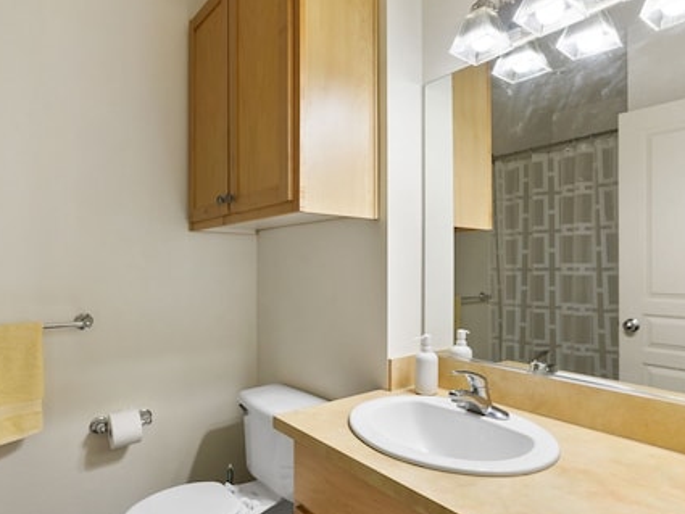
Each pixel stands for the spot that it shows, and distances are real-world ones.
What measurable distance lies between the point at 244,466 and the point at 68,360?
929mm

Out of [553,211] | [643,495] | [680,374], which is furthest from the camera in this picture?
[553,211]

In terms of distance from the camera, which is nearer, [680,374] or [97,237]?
[680,374]

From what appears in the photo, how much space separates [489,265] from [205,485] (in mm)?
1242

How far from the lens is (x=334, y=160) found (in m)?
1.31

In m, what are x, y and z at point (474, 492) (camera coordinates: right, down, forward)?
(0.24, 0.42, 0.75)

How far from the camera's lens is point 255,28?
1.44 meters

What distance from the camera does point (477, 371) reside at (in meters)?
1.32

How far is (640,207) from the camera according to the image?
1038 millimetres

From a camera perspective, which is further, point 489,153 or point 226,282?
point 226,282

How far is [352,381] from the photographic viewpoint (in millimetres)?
1511

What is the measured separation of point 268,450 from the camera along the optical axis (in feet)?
4.96

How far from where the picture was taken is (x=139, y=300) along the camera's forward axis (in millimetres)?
1754

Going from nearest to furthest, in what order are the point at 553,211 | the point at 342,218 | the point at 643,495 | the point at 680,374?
the point at 643,495 → the point at 680,374 → the point at 553,211 → the point at 342,218

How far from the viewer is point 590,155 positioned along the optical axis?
1130 millimetres

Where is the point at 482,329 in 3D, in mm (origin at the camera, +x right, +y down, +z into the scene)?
(450, 237, 1376)

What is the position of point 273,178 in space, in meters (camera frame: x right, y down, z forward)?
(-0.21, -0.24, 1.33)

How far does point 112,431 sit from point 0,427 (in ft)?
1.12

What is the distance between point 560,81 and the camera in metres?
1.22

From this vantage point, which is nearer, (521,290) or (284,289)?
(521,290)

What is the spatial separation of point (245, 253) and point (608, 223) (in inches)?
58.3

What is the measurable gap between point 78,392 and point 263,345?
2.49ft

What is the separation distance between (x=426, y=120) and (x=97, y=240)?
1326 mm
